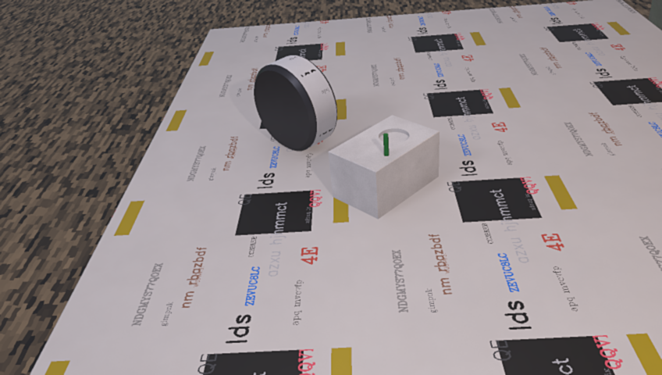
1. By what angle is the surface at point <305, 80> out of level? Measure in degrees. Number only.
40
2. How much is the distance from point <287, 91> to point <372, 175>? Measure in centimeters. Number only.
13
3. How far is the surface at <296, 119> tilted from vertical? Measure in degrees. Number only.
0
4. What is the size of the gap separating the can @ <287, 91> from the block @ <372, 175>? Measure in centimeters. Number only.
5
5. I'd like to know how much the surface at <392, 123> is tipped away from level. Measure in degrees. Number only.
0
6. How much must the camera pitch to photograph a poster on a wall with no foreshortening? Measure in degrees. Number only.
33
